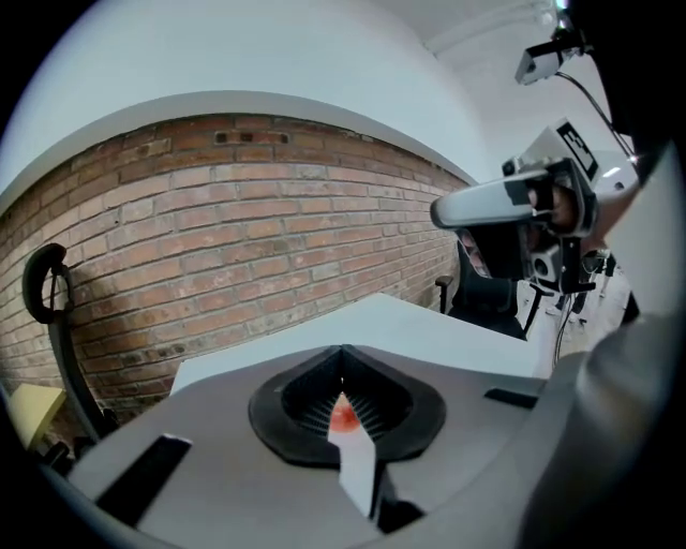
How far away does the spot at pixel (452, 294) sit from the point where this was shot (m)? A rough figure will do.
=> It's roughly 1.17 m from the lens.
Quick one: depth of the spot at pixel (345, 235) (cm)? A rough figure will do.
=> Around 58 cm.
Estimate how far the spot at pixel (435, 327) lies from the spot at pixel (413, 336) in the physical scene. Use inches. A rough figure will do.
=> I get 3 in.
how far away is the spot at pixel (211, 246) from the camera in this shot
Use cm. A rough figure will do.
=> Roughly 36 cm.
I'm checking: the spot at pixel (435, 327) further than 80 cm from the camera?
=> no
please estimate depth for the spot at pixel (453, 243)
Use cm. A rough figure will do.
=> It's about 117 cm away.
